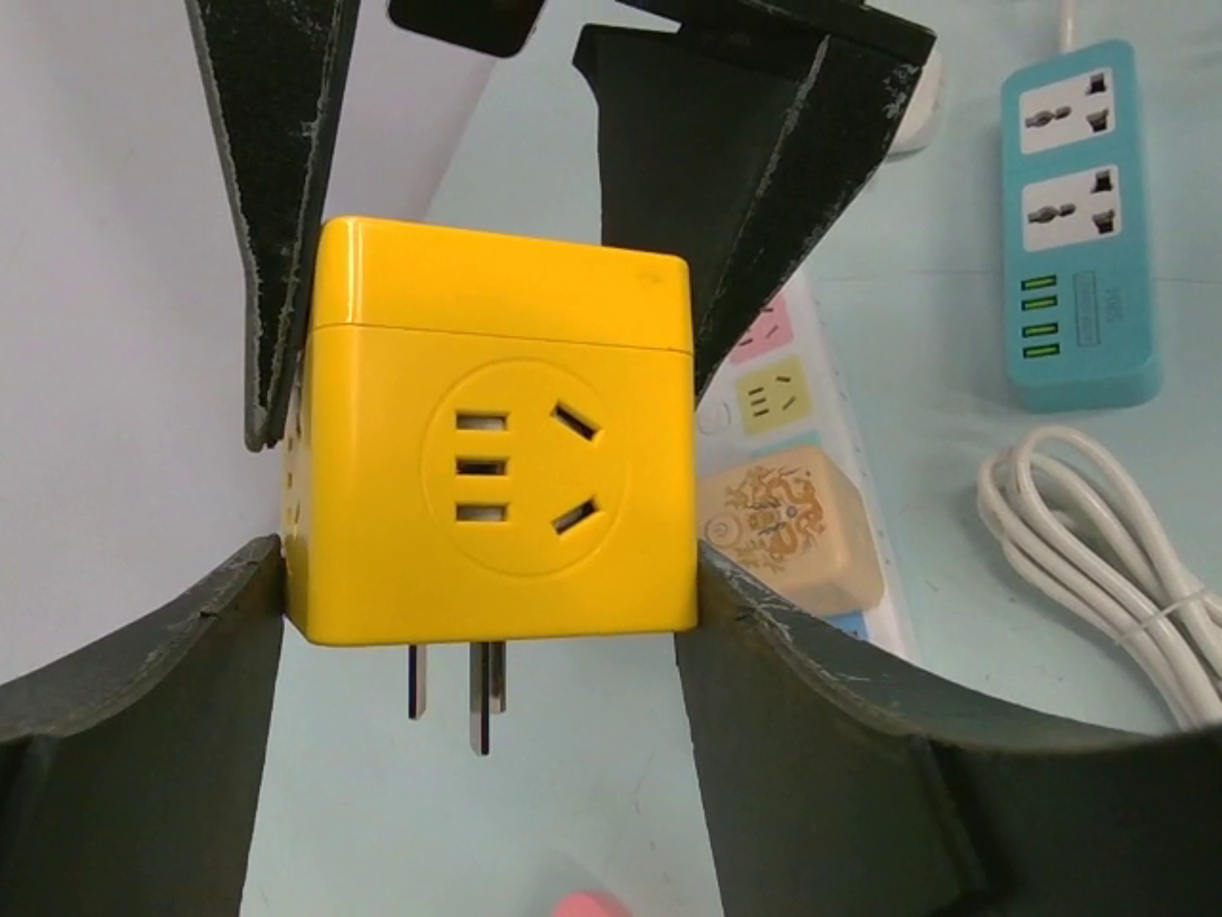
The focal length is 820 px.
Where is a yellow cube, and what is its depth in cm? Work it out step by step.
Position in the image: (489, 444)
Edge pixels: (489, 234), (489, 640)
Span in the image = 640 - 234 = 406 px
Physical span ~ 5.7 cm
Distance from the camera = focal length * physical span / span in the image = 820 * 5.7 / 406 = 11.5 cm
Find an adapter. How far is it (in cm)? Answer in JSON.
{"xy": [1079, 304], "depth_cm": 32.6}
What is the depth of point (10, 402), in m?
0.536
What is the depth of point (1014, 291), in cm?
34.5
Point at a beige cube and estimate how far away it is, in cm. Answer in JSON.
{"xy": [781, 505], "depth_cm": 31.8}
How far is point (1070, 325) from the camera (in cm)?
32.6
